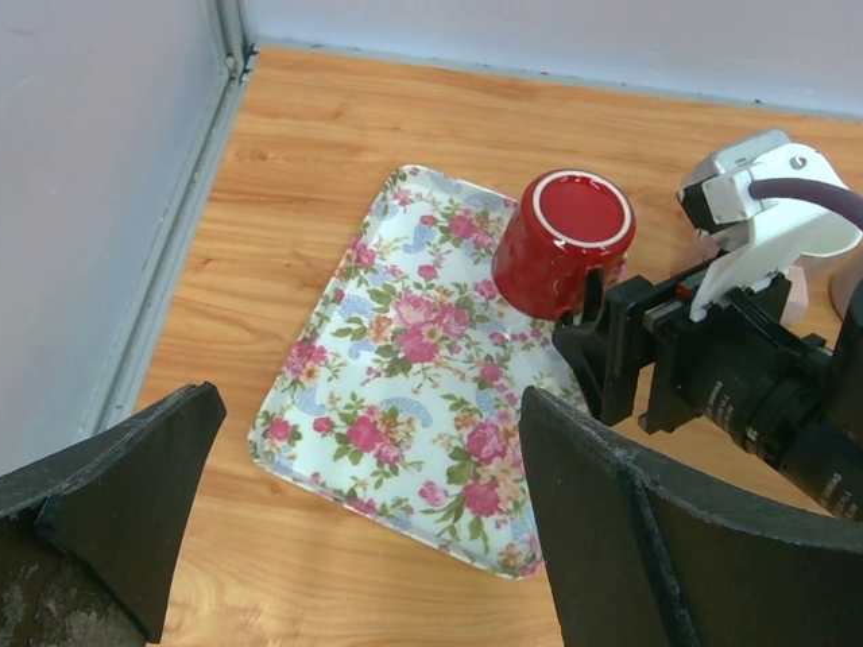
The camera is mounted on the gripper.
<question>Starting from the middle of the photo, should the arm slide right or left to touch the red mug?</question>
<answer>right</answer>
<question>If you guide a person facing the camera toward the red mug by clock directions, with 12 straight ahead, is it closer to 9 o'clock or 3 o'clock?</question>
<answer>9 o'clock</answer>
